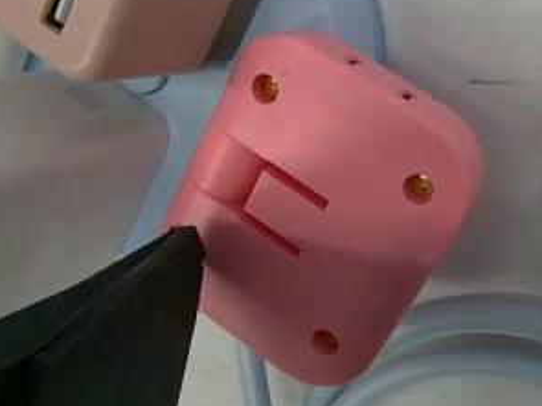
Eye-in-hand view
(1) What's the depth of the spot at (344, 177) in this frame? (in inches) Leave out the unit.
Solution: 5.5
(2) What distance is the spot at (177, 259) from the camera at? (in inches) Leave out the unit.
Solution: 5.4
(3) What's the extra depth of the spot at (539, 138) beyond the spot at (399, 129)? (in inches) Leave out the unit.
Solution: 1.2
